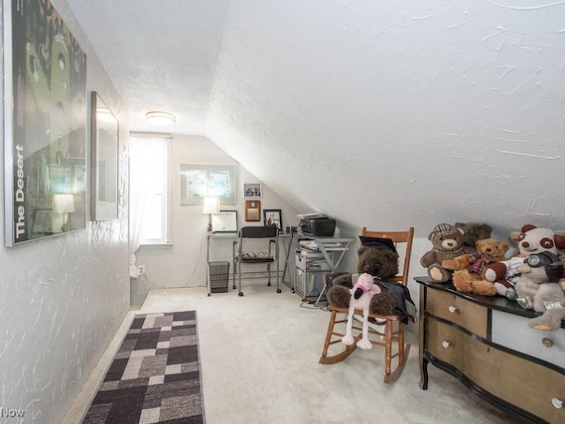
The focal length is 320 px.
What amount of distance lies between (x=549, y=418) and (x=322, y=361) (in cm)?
127

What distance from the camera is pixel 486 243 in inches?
66.8

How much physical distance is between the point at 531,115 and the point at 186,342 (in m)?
2.63

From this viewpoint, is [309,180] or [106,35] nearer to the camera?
[106,35]

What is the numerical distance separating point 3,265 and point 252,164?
319cm

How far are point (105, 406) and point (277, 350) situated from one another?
3.73 feet

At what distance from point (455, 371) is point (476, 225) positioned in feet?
2.60

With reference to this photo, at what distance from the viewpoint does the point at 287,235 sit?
14.4 ft

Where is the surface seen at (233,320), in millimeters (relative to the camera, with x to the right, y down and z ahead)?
(-469, 1046, 3128)

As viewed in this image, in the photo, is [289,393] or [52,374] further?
[289,393]

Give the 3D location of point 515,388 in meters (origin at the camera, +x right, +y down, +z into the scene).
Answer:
(0.93, 0.71, 1.28)

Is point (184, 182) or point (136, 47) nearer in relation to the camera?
point (136, 47)

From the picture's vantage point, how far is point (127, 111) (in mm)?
3418

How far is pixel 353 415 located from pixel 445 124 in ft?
4.80

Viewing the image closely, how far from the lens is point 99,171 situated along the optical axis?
2.21m

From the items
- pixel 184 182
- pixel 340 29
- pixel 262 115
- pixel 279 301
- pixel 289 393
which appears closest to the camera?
pixel 340 29

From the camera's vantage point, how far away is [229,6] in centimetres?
170

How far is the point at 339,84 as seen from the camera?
156cm

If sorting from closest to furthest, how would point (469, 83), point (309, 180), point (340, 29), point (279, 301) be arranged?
point (469, 83), point (340, 29), point (309, 180), point (279, 301)

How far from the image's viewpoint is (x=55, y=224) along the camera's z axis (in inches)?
58.4

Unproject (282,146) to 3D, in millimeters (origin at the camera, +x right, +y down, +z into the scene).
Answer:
(1, -570, 2811)

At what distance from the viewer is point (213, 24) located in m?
1.90

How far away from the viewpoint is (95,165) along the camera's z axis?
209cm
